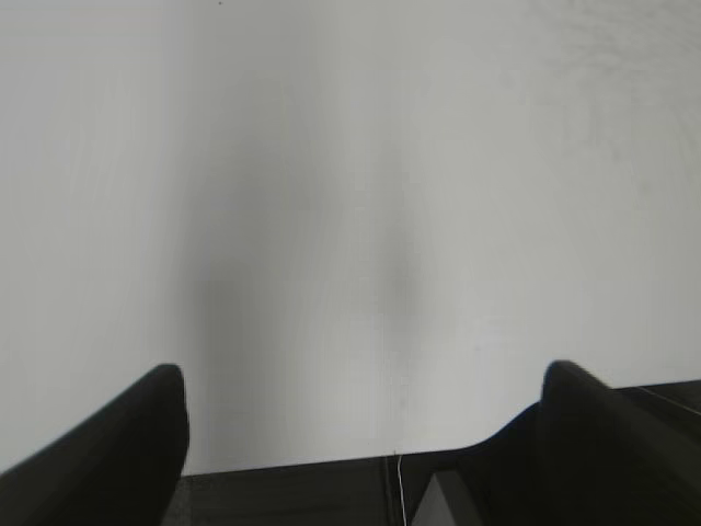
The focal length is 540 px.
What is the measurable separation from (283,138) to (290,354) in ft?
0.414

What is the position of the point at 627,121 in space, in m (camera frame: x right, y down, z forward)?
(0.154, -0.072, 0.306)

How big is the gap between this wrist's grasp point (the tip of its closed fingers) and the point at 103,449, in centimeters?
5.4

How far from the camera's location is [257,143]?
0.320 m

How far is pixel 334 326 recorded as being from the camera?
0.302 meters

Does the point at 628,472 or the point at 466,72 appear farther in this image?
the point at 466,72

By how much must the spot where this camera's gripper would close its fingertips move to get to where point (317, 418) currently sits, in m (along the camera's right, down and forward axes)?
(-0.023, 0.062, 0.180)

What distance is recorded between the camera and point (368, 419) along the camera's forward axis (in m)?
0.298

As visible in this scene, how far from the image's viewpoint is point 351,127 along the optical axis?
316 millimetres

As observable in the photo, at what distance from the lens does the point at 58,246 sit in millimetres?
324

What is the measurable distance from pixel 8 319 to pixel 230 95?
188 millimetres

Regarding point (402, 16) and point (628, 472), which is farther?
point (402, 16)

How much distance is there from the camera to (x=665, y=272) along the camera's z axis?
295 millimetres

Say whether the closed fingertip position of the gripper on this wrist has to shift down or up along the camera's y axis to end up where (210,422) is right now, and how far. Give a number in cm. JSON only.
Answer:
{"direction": "down", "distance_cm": 6.6}

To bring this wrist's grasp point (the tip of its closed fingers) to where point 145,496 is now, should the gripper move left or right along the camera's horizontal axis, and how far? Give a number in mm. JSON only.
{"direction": "left", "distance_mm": 40}

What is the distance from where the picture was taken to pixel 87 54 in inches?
13.23

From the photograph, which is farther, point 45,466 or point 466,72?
point 466,72

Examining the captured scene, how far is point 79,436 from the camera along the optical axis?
88 mm

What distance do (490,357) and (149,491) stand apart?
0.735ft

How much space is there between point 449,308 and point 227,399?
135mm

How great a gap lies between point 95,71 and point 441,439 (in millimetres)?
299

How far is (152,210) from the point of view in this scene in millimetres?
319

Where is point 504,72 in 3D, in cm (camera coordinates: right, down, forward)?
(8.8, -10.2, 31.5)

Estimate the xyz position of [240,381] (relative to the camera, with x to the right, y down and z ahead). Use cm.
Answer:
(-6.4, 7.6, 30.5)

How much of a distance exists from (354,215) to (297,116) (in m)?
0.069
